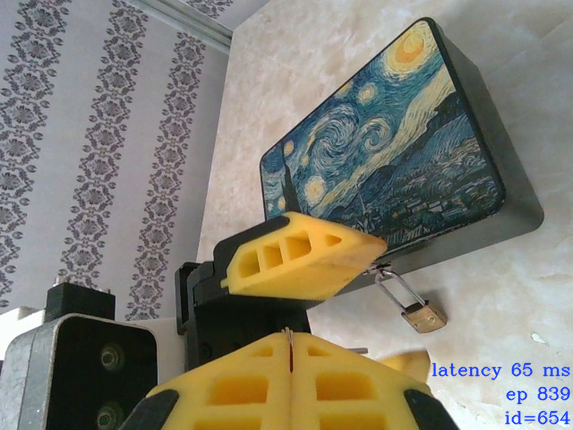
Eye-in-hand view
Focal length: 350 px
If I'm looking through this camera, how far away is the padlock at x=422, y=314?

31.1 centimeters

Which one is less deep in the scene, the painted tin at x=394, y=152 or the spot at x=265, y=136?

the painted tin at x=394, y=152

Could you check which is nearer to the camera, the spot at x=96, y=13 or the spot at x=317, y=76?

the spot at x=317, y=76

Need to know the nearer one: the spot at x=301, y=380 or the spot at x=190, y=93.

the spot at x=301, y=380

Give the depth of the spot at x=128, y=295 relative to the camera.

72.4 centimeters

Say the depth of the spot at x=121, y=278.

71.5 centimeters

